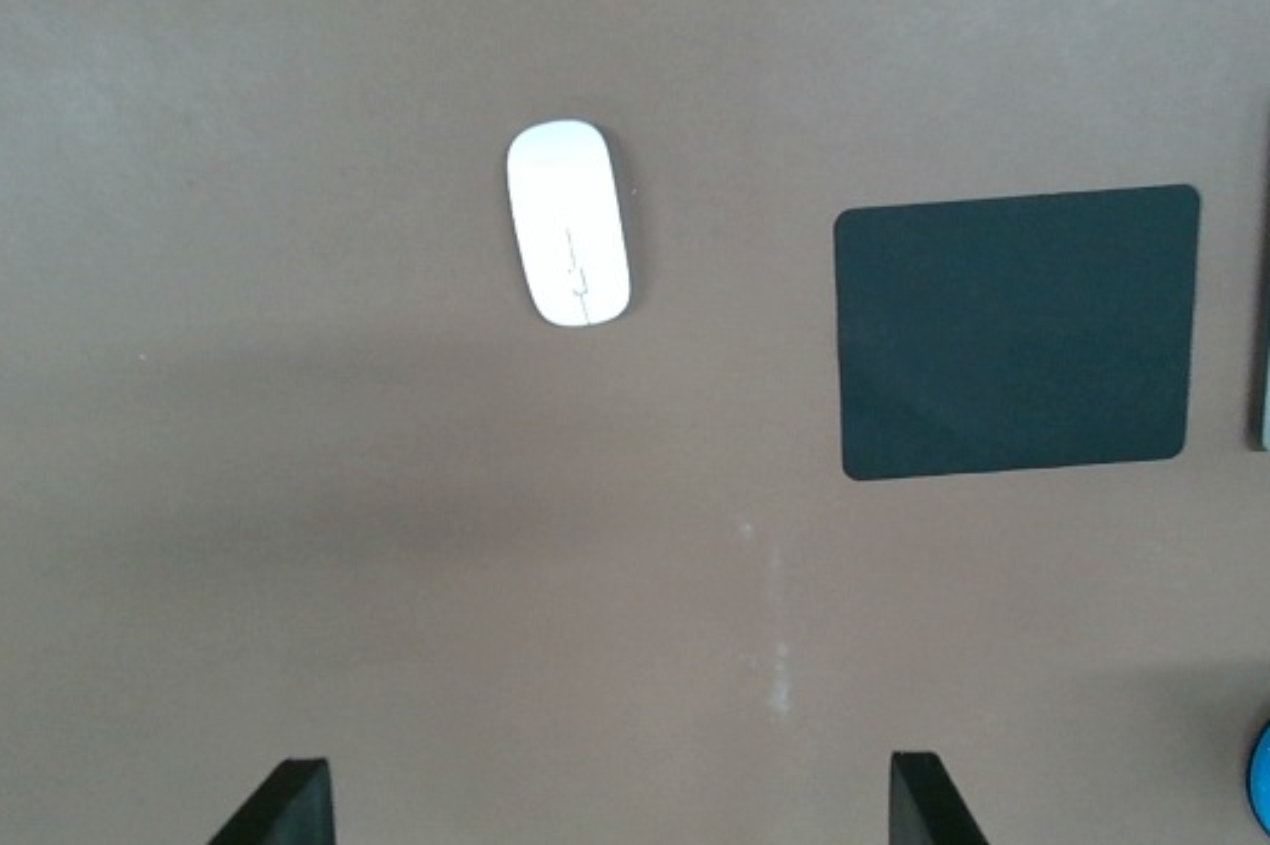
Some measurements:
### To grasp the white mouse @ x=562, y=185, what opening width is needed?
Approx. 5.9 centimeters.

### From end to end, how long is the white mouse @ x=562, y=185?
Approx. 11.2 centimeters.

